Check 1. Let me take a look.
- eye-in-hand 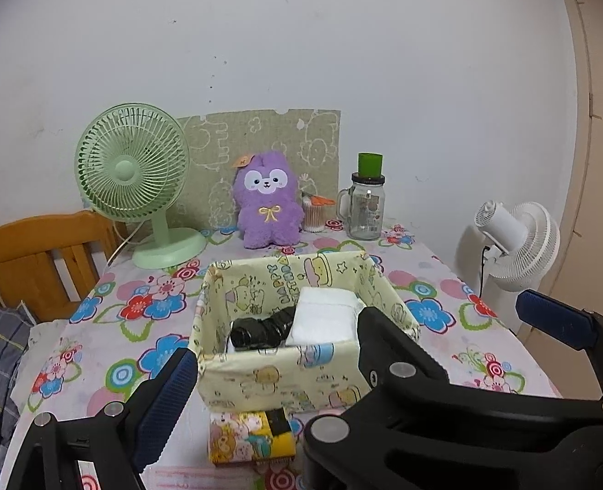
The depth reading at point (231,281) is 32.7 cm.
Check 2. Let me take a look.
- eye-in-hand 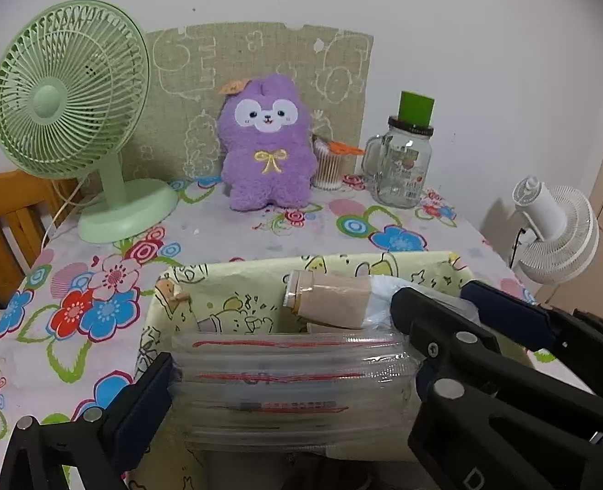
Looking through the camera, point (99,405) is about 15.1 cm away.
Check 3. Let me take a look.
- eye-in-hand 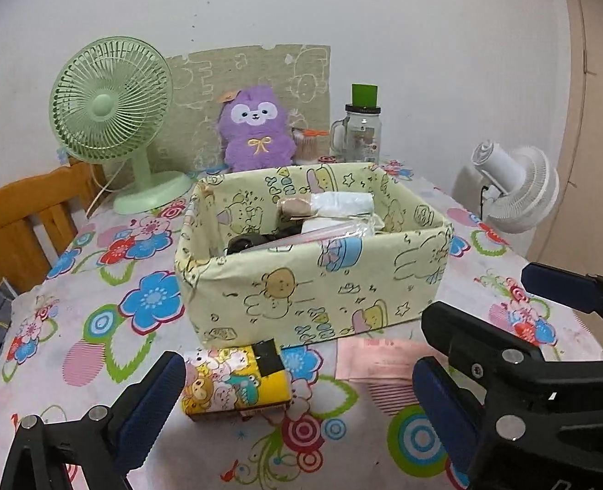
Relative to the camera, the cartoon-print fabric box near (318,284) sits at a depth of 17.5 cm.
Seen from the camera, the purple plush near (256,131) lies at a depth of 49.5 cm.
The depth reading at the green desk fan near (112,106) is 30.7 cm.
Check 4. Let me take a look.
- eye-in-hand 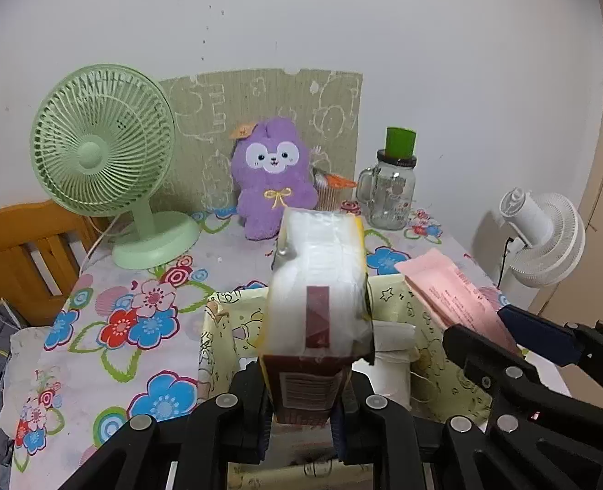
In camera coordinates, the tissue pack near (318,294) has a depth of 6.2 cm.
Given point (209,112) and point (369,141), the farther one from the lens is point (369,141).
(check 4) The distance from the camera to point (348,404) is 7.4 cm.
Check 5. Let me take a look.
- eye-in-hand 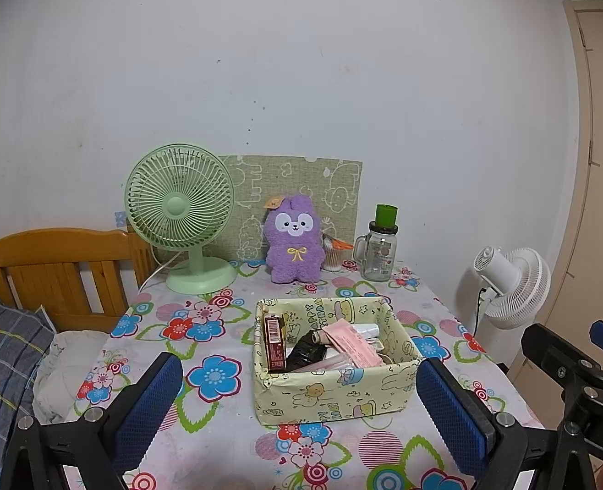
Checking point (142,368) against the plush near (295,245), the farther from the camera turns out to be the plush near (295,245).
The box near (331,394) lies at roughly 27.4 cm from the camera.
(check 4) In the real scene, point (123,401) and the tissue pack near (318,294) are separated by 28.7 cm, point to point.
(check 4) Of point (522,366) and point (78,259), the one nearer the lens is point (522,366).
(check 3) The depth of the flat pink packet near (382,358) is 19.5 cm.
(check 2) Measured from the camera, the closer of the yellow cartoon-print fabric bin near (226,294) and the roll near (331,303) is the roll.
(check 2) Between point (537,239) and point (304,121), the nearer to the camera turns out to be point (304,121).
